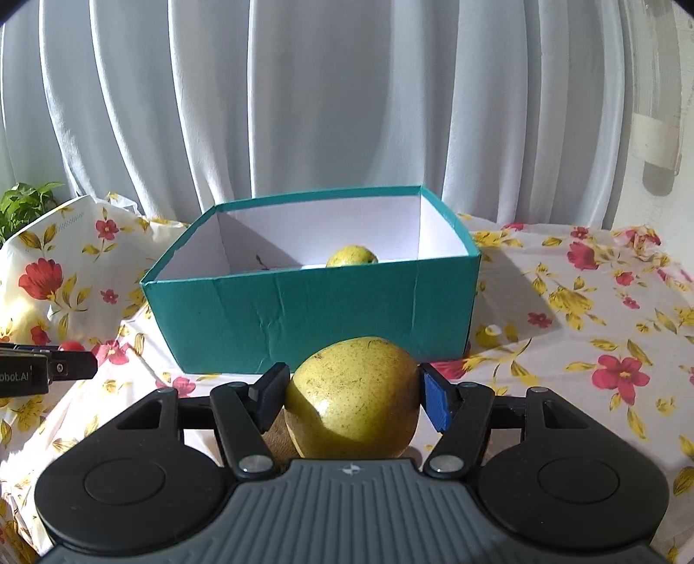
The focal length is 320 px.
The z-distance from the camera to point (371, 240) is 44.0 cm.
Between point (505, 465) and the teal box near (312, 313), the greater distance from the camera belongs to the teal box near (312, 313).
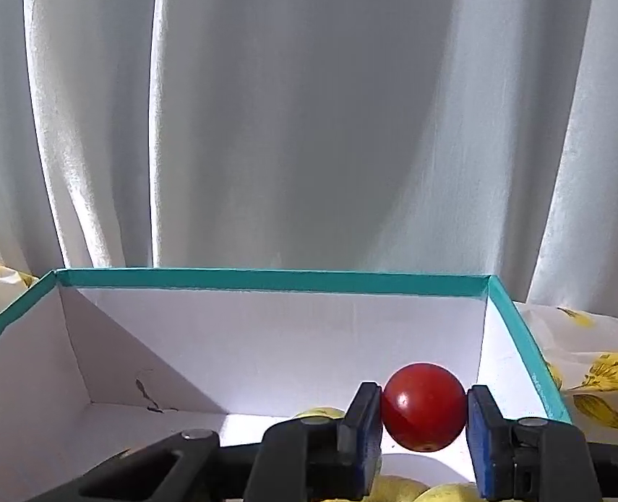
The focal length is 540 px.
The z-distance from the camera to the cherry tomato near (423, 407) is 12.6 cm.
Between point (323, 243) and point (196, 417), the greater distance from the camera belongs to point (323, 243).
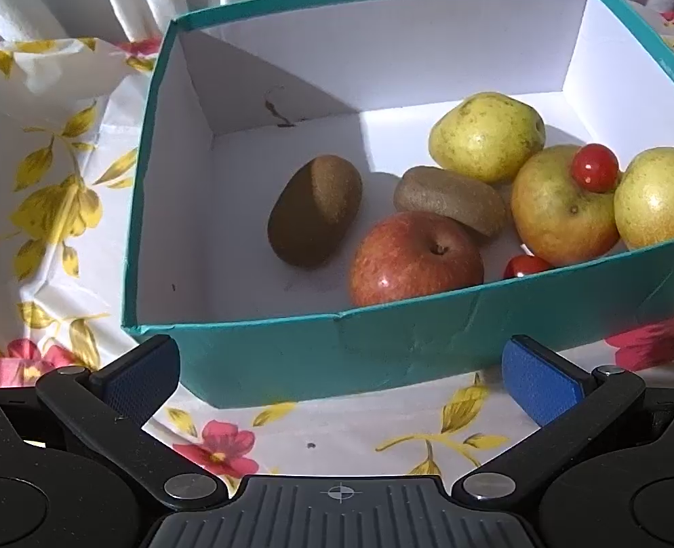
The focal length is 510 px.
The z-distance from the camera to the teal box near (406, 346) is 20.3 cm.
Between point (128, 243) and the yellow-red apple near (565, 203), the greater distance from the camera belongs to the yellow-red apple near (565, 203).
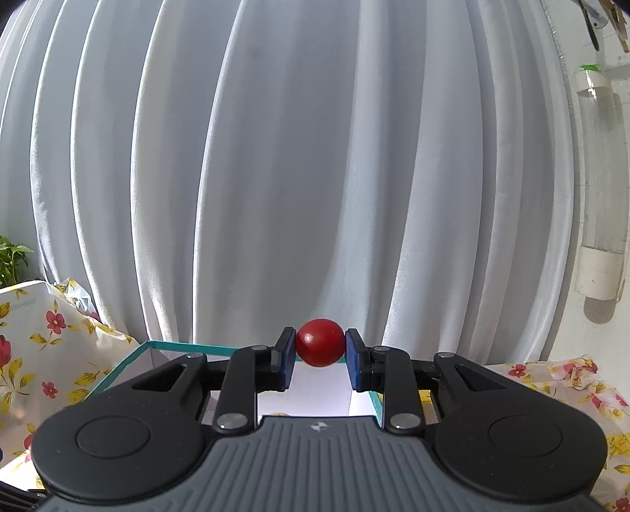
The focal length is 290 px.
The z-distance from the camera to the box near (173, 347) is 34.5 cm.
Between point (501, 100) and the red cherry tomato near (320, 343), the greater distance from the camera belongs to point (501, 100).
